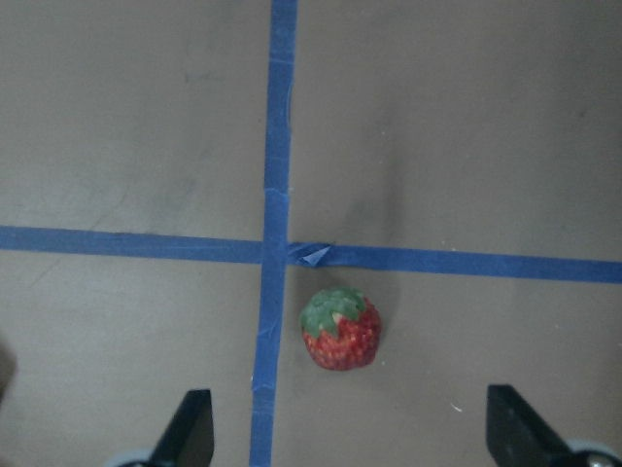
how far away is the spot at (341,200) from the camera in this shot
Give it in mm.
189
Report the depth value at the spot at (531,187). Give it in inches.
7.5
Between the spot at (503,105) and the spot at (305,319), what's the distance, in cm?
11.8
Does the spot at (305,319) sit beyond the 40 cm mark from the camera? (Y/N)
N
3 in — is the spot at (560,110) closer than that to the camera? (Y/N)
N
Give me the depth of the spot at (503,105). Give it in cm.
18.4
